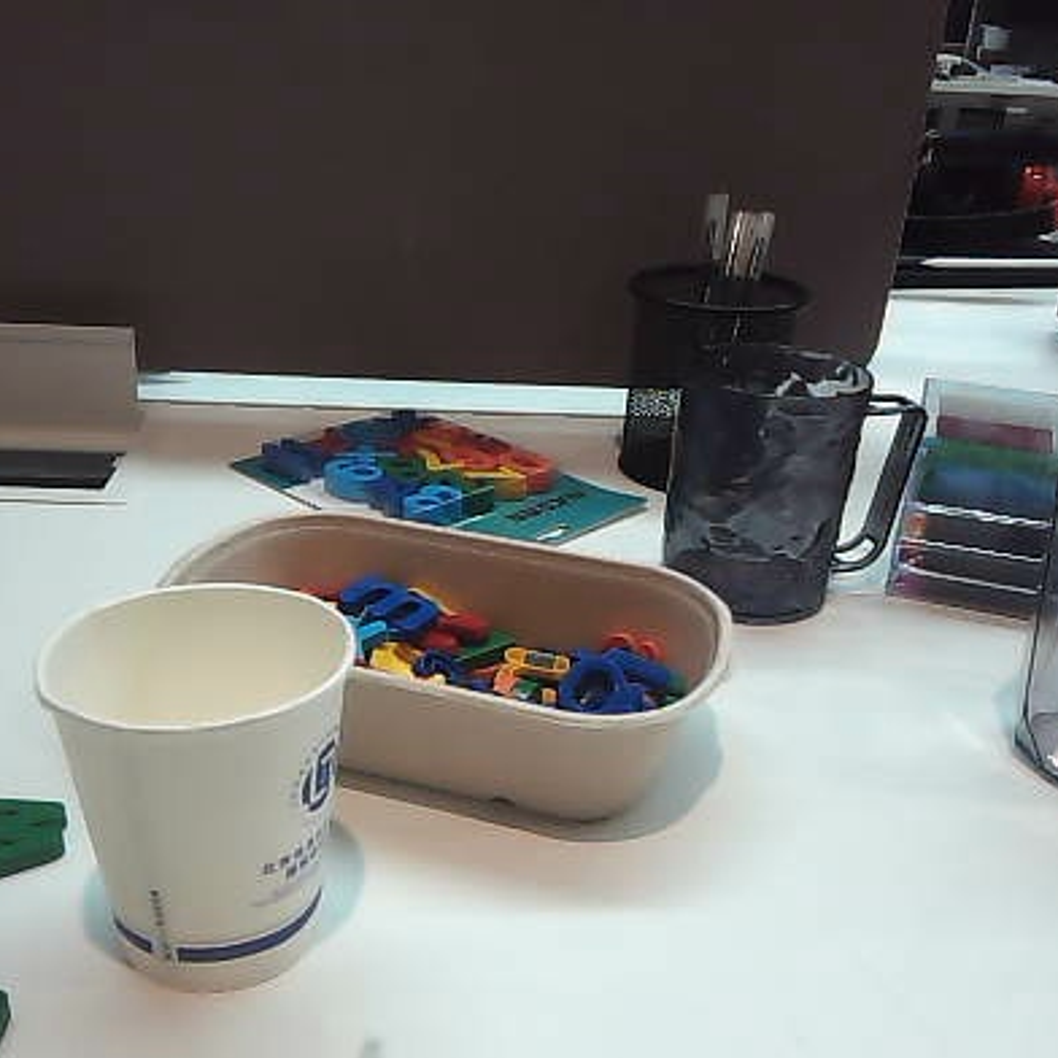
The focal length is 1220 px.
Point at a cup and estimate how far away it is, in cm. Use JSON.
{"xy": [190, 694], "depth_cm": 33.2}
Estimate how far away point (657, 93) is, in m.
0.647
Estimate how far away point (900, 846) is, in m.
0.383
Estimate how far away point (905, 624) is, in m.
0.520
